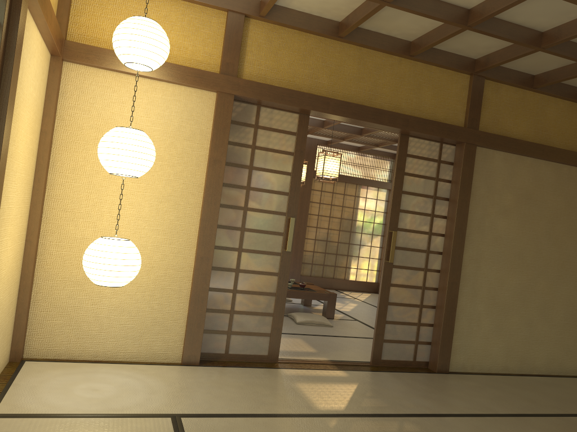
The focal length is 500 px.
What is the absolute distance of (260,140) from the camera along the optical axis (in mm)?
4358

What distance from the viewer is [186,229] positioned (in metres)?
4.05

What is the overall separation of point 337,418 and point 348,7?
10.2 ft

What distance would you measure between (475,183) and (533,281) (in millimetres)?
1249

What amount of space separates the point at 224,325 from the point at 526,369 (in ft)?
10.5

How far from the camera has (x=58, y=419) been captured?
9.00 feet

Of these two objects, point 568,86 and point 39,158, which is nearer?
point 39,158

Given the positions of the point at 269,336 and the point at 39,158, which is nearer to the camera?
the point at 39,158

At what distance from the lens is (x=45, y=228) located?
372 centimetres

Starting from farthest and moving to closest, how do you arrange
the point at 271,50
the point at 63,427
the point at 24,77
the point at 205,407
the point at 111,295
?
the point at 271,50, the point at 111,295, the point at 205,407, the point at 24,77, the point at 63,427

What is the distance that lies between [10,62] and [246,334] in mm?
2827

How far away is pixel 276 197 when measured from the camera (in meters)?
4.42

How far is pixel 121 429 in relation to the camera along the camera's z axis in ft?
8.92

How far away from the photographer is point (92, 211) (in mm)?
3822

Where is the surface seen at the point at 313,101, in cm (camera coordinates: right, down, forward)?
(22, -99, 429)

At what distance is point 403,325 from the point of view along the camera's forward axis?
486cm

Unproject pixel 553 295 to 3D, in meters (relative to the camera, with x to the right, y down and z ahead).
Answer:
(2.80, 0.84, 5.28)

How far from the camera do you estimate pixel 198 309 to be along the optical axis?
404 cm

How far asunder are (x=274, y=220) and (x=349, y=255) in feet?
20.3

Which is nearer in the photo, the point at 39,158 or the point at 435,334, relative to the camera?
the point at 39,158

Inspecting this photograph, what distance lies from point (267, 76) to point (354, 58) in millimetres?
838

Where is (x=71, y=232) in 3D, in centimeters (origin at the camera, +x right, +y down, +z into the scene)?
(-164, 13, 378)

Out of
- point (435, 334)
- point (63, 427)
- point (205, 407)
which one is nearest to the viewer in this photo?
point (63, 427)
